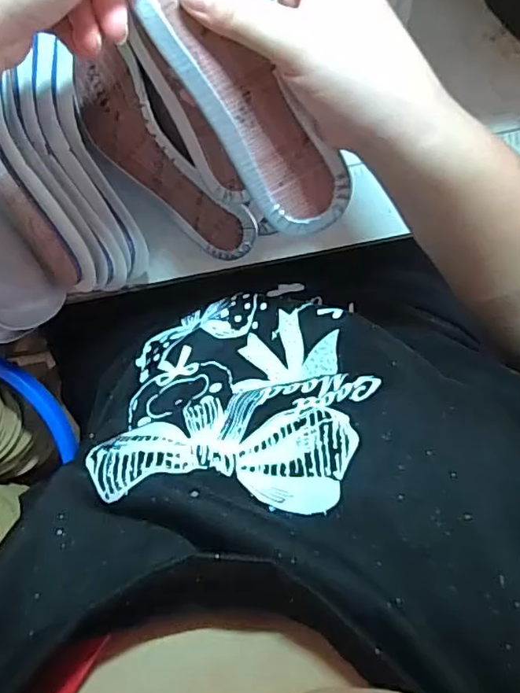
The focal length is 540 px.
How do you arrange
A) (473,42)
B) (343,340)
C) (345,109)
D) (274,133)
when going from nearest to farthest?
(345,109), (274,133), (343,340), (473,42)

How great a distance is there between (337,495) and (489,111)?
342mm

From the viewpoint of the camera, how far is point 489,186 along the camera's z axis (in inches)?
9.90

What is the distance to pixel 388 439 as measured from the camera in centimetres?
23.4

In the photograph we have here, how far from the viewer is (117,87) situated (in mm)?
374

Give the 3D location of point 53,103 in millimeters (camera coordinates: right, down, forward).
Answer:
(-152, -178, 366)

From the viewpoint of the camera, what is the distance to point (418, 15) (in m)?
0.398

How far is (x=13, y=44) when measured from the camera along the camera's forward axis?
0.677ft

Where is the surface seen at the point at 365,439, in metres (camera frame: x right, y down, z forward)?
(0.042, 0.037, 0.239)

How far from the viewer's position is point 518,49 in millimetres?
407

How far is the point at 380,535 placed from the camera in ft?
0.710

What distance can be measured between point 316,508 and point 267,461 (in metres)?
0.032

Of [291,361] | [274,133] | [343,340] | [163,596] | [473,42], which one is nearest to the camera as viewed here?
[163,596]

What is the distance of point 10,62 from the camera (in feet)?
0.724

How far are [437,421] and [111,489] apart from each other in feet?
0.454

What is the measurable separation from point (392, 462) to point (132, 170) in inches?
11.63

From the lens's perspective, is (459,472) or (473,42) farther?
(473,42)

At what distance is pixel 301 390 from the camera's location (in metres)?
0.284

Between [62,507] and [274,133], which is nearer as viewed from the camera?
[62,507]

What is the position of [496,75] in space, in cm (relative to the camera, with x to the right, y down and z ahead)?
(18.1, -21.0, 41.2)

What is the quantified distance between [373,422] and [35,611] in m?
0.154

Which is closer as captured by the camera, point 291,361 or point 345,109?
point 345,109

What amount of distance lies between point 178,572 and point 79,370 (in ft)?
1.172
